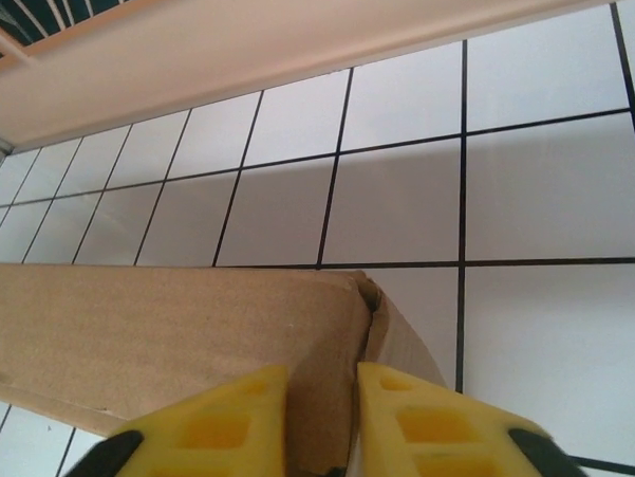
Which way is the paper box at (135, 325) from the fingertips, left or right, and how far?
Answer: For the paper box at (135, 325): 5.6 cm to the left.
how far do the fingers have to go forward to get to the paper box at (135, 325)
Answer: Looks like 3.1 cm.
